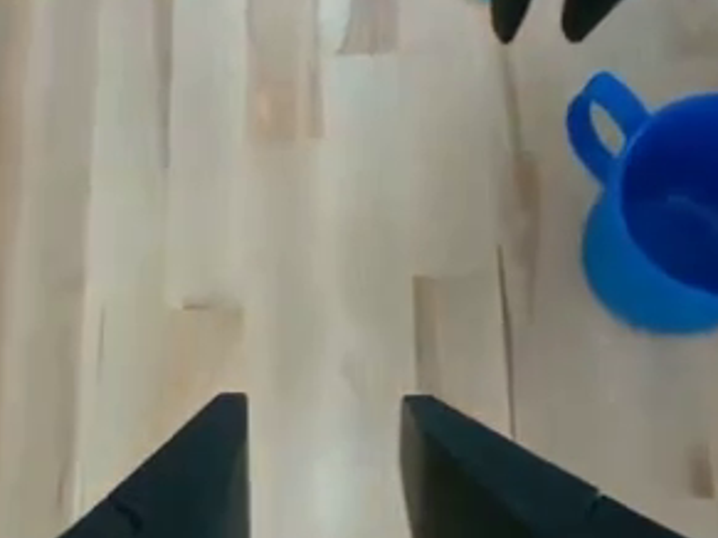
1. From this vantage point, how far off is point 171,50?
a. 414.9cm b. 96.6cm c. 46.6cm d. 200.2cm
c
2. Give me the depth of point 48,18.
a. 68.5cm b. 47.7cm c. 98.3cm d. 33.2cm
b
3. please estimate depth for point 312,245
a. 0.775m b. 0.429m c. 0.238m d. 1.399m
b
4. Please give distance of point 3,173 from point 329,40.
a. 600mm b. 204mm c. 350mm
b
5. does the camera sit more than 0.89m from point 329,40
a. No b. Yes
a
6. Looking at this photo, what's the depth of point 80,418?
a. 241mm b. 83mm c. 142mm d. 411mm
d
